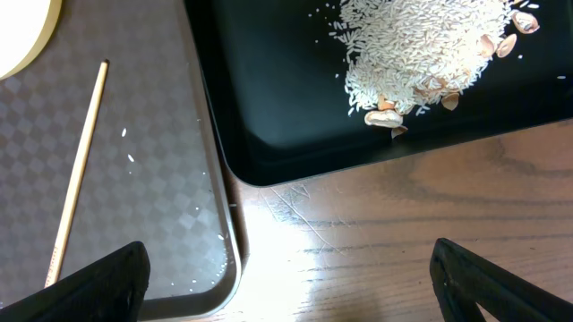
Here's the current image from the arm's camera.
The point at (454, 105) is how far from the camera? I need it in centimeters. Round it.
Approx. 22 cm
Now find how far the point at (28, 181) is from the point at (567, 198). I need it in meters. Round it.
Approx. 0.45 m
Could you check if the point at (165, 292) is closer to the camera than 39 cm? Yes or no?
Yes
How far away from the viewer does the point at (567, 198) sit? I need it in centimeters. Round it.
Approx. 23 cm
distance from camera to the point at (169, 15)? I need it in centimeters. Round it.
Approx. 23 cm
